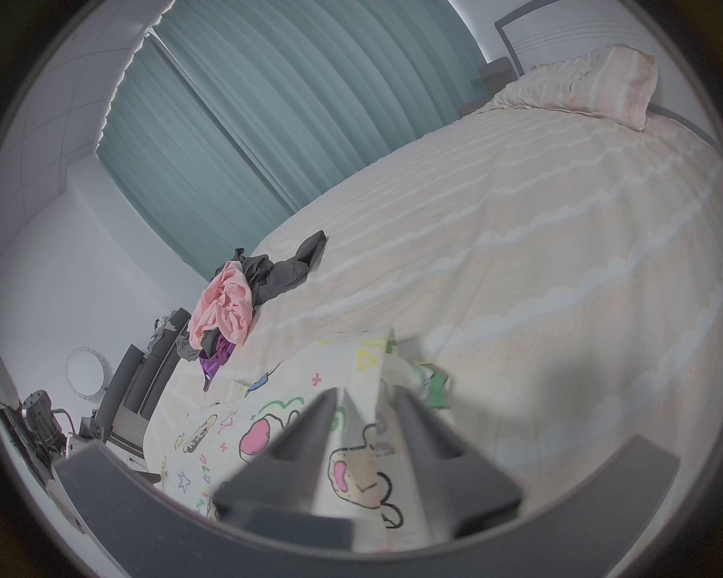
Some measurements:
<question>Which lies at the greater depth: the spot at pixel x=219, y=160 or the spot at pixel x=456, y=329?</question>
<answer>the spot at pixel x=219, y=160</answer>
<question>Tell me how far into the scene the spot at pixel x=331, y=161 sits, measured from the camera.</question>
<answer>approx. 47.3 inches</answer>
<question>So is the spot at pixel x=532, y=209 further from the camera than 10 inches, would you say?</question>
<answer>no</answer>
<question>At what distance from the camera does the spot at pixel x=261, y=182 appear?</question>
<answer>approx. 50.6 inches</answer>
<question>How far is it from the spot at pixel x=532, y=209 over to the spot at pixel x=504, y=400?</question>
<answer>approx. 6.9 inches</answer>
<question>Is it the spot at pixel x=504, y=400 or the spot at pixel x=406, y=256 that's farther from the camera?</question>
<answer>the spot at pixel x=406, y=256</answer>
